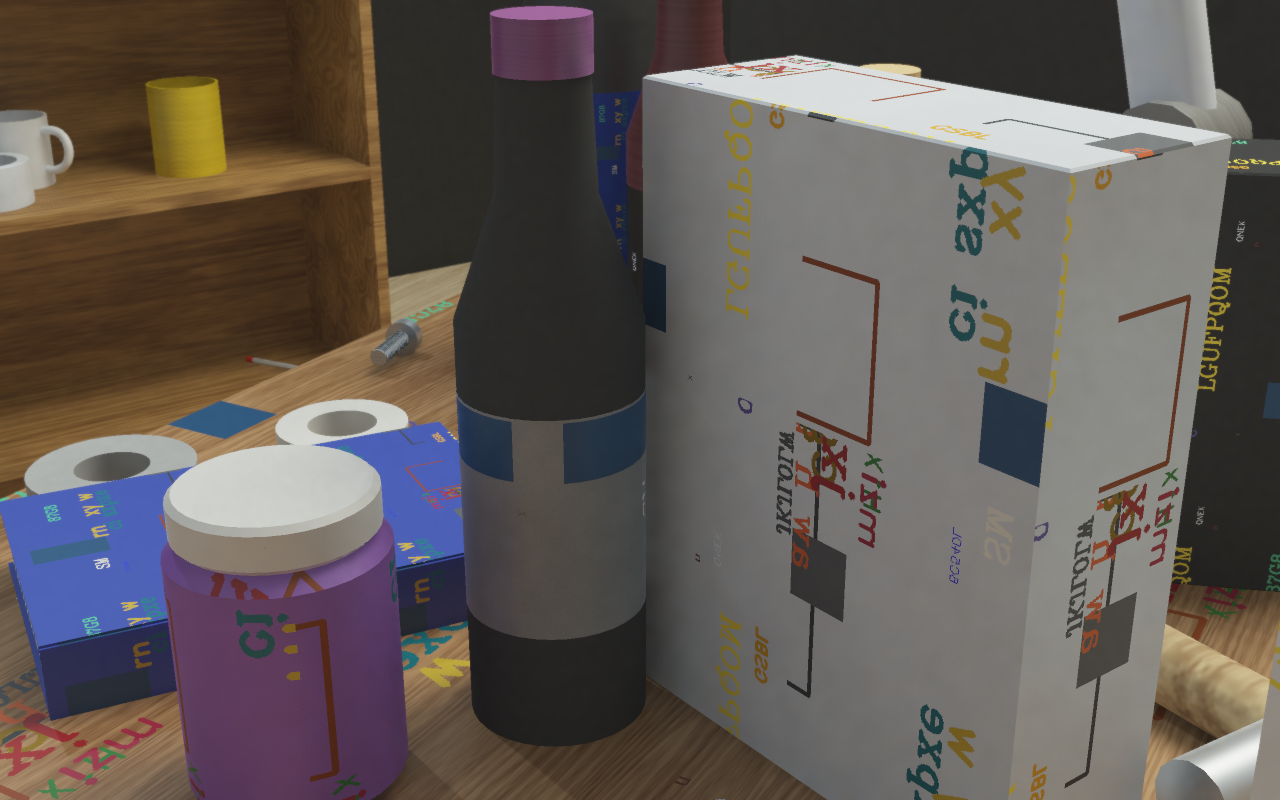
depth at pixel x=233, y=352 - 84.4 inches
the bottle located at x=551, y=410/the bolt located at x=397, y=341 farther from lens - the bolt
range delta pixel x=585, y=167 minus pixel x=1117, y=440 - 2.4 inches
